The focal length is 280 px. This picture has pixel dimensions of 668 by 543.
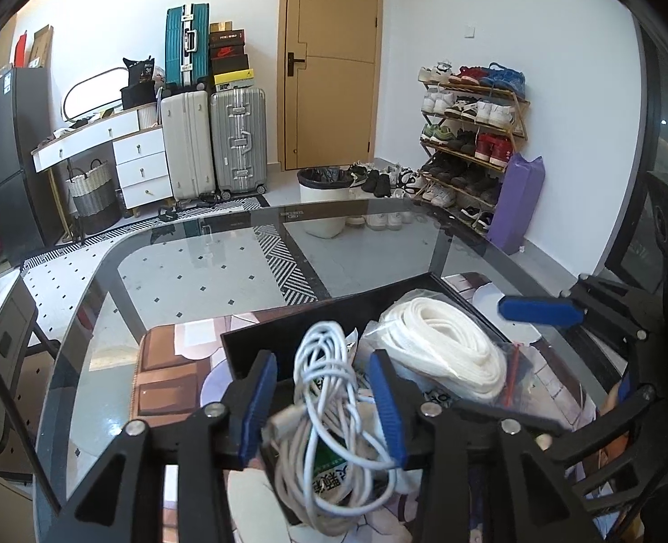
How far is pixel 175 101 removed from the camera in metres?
1.196

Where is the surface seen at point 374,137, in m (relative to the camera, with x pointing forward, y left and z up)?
(2.455, -0.404, 1.309)

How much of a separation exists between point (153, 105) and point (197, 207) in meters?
0.774

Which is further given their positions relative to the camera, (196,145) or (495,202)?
(196,145)

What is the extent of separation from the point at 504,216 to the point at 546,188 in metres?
0.345

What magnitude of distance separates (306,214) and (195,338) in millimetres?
329

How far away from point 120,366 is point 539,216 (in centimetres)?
178.6

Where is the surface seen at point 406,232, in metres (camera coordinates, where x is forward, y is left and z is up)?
(0.527, -0.144, 0.078)

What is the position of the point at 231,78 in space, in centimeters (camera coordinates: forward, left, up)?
(134.7, 63.4, 124.3)

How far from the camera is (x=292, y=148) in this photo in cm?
220.1

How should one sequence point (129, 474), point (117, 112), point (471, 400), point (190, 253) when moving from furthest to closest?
point (117, 112) > point (190, 253) > point (471, 400) > point (129, 474)

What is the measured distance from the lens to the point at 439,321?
15.2 cm

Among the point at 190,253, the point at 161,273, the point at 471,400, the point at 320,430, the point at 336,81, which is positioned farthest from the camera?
the point at 336,81

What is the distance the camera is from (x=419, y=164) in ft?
6.790

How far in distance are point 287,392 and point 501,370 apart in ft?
0.472

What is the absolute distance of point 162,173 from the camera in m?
1.423

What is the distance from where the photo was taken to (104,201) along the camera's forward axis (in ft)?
4.323

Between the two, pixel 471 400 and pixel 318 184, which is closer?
pixel 471 400

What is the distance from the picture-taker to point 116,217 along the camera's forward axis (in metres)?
1.452

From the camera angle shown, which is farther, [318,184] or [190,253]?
[318,184]

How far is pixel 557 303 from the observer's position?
0.127m

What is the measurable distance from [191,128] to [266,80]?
825mm

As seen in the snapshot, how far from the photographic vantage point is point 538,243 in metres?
1.290
